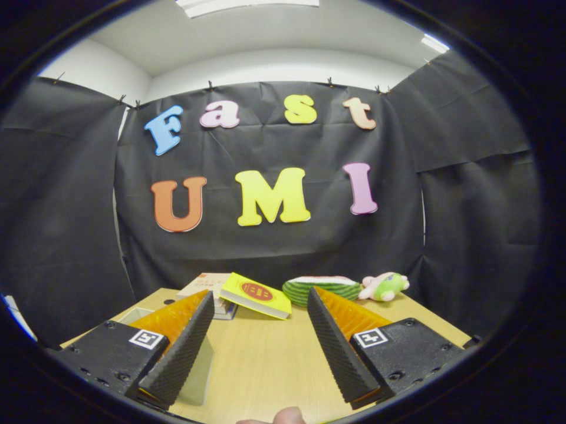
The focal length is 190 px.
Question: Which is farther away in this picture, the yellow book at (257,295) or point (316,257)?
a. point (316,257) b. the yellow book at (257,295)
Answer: a

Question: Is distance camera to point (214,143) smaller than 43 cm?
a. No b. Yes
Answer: a

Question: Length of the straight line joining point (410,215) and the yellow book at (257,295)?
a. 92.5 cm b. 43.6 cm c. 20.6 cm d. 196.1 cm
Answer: a

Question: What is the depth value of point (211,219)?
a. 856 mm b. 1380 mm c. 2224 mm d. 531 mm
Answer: a

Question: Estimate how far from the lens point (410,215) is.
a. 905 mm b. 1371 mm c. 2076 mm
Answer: a

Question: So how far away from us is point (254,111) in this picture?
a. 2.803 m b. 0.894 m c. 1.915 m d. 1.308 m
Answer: b

